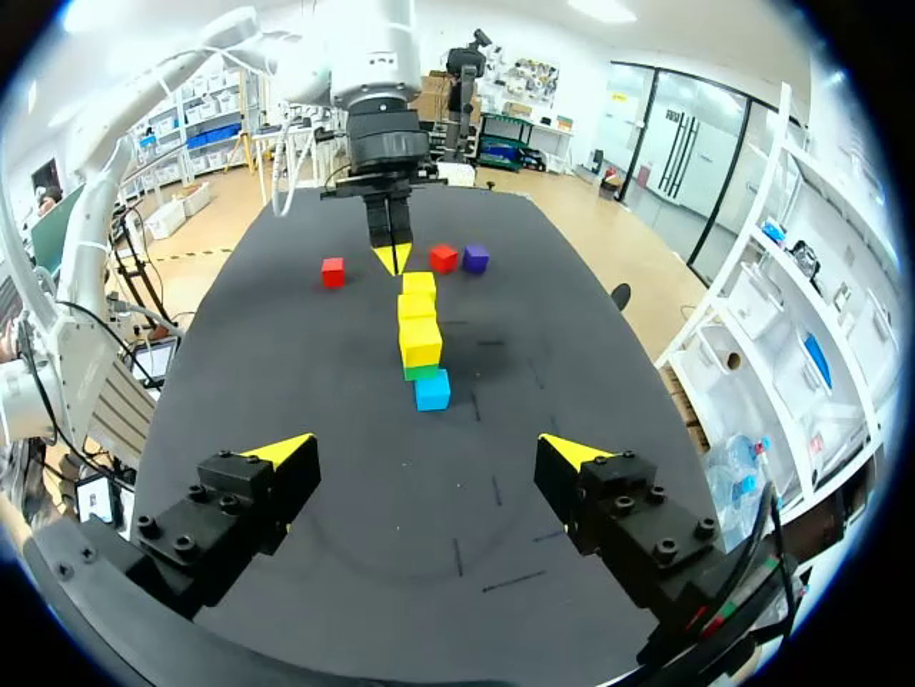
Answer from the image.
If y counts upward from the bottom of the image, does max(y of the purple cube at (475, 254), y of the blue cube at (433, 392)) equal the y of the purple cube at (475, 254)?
Yes
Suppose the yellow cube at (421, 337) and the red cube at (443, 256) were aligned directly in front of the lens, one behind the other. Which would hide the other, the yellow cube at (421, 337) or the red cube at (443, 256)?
The yellow cube
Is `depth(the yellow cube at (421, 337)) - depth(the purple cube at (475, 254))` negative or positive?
Negative
